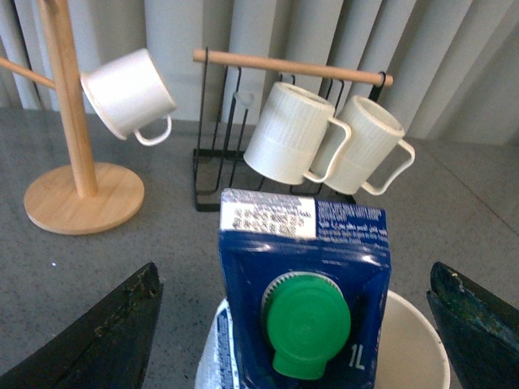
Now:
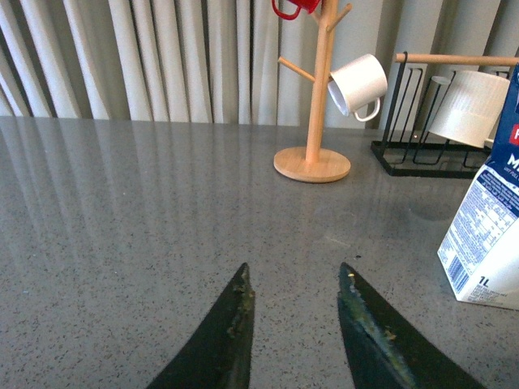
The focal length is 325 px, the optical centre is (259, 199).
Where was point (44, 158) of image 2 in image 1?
out of view
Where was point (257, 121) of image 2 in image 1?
[50, 104]
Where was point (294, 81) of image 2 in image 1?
[92, 57]
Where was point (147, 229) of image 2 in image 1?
out of view
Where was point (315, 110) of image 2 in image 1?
[68, 131]
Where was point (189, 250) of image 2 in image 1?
out of view
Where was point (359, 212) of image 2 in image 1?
hidden
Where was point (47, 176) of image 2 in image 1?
out of view
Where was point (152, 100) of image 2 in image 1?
out of view
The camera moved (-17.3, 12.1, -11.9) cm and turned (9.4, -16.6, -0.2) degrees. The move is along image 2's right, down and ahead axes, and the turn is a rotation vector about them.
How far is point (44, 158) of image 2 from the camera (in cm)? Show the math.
In image 1: out of view, so can't triangulate
Depth by eye ~ 54.1 cm
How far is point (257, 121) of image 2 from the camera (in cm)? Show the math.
In image 1: (50, 104)
Lens distortion: small
Without the rotation = (50, 104) rotated by (-9.4, 16.6, 0.2) degrees = (169, 167)
Shift in x = 169 - 257 = -88 px
Pixels from centre = 169 - 259 = -90 px
Depth = (focal length * move right - pixels from centre * move ahead) / shift = (325 * (-17.3) - (-90) * (-11.9)) / (-88) = (-5622.5 - 1071) / (-88) = -6693.5 / (-88) = 76.1 cm
